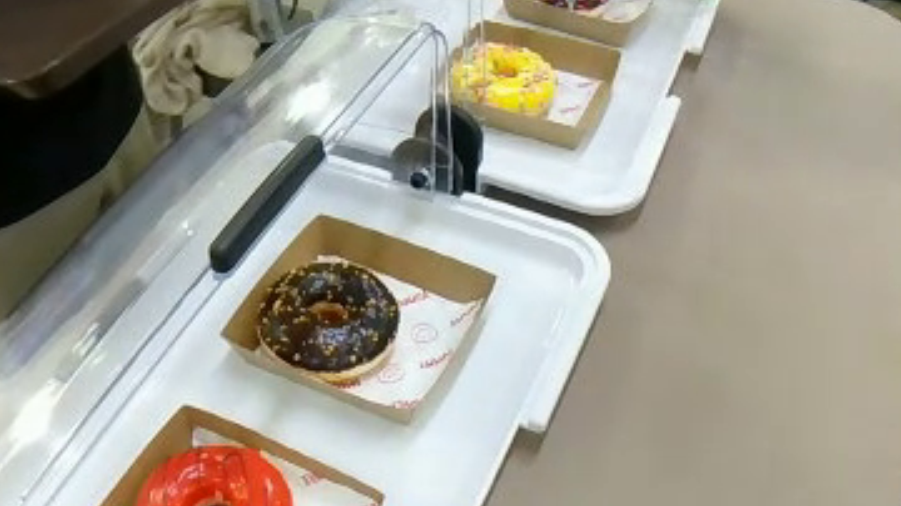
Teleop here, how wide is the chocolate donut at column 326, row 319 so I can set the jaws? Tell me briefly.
The chocolate donut at column 326, row 319 is approximately 9.2 cm in width.
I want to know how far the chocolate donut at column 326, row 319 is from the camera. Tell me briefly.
Measured from the camera, the chocolate donut at column 326, row 319 is 58.9 cm away.
